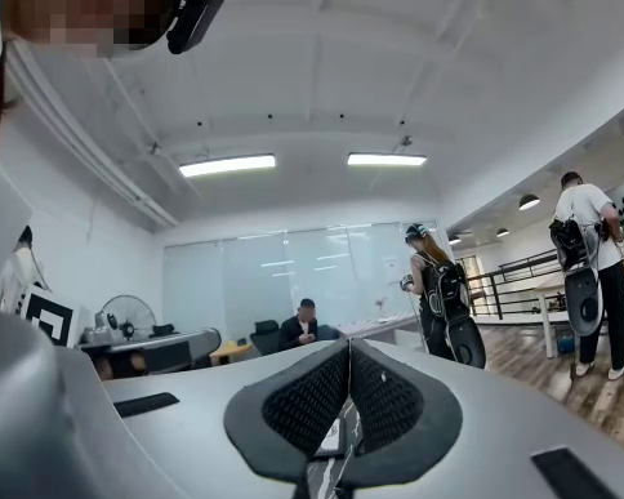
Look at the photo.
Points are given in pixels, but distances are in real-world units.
1. What is the distance between point (186,132) and point (285,313), measured point to point?
approx. 10 ft
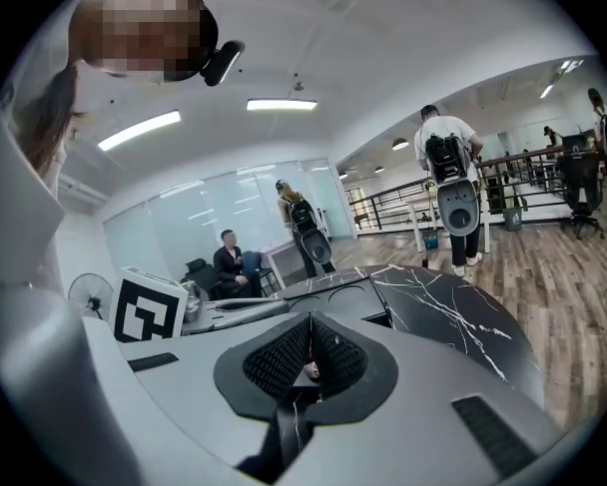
2. What is the distance between point (281,302) and point (293,149), measured point to point?
approx. 13 ft
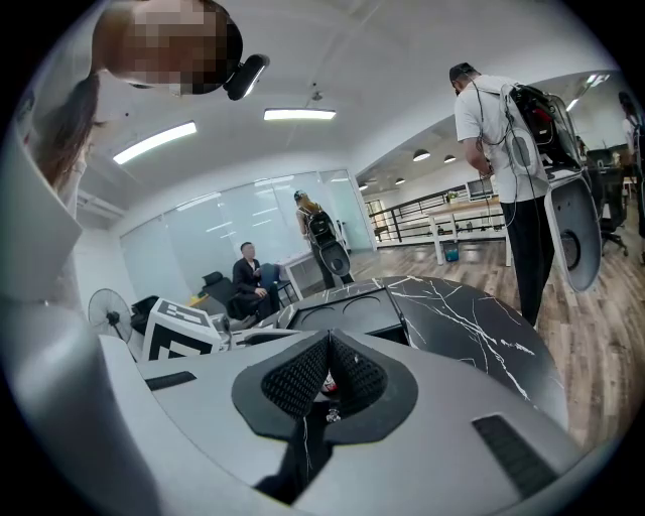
3. What is the distance between point (405,336) and point (351,147), measured point to point?
approx. 14 ft
